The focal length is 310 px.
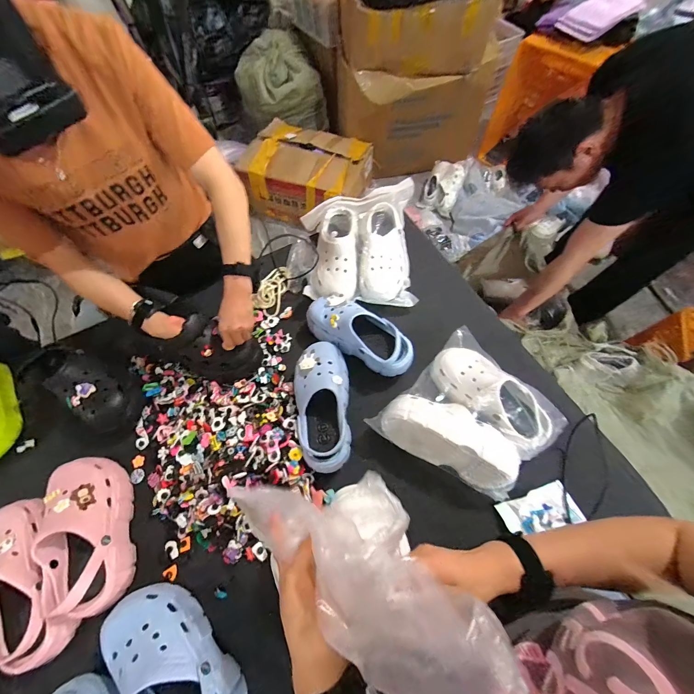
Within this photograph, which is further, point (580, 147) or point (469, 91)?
point (469, 91)

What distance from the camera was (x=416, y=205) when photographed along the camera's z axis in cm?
192.7

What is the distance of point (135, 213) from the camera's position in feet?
1.876

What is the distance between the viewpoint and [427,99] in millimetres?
1797

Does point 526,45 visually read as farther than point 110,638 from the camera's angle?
Yes

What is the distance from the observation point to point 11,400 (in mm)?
686

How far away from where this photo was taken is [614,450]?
0.608 metres

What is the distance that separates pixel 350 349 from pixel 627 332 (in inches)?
69.87

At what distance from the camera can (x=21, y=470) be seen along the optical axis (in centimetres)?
65.6

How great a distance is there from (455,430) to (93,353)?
31.89 inches

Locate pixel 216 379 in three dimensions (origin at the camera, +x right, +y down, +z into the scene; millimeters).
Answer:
(-291, 73, 684)

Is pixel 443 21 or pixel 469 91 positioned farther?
pixel 469 91

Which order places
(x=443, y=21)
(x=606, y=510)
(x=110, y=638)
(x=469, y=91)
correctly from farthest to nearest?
(x=469, y=91), (x=443, y=21), (x=606, y=510), (x=110, y=638)

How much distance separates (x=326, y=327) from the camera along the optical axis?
26.68 inches

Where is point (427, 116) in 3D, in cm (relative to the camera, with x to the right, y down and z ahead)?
(49.2, -141.4, 188.4)

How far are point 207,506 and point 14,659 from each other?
1.048 feet

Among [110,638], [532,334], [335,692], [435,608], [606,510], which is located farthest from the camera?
[532,334]

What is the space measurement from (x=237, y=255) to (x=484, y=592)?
2.033 ft

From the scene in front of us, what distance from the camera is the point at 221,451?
22.52 inches

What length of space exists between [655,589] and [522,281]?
1118 mm

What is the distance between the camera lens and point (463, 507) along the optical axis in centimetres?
59.1

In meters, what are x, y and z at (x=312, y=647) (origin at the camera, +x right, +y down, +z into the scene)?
(-0.035, 0.307, 0.314)

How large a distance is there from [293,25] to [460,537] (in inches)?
110.89
